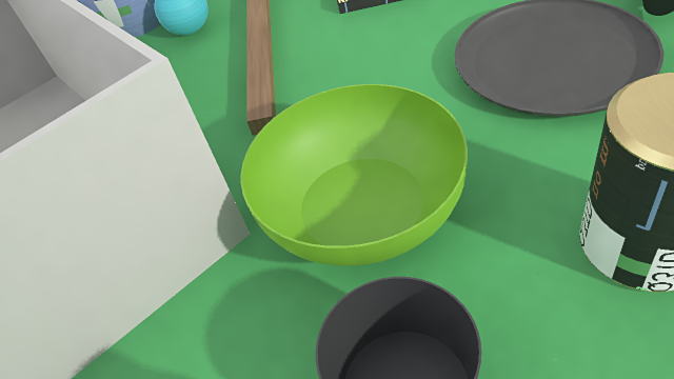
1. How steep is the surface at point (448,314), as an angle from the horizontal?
85 deg
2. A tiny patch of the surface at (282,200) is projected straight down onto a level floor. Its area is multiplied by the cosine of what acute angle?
41 deg
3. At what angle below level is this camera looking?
47 deg
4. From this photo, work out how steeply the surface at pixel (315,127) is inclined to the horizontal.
62 deg
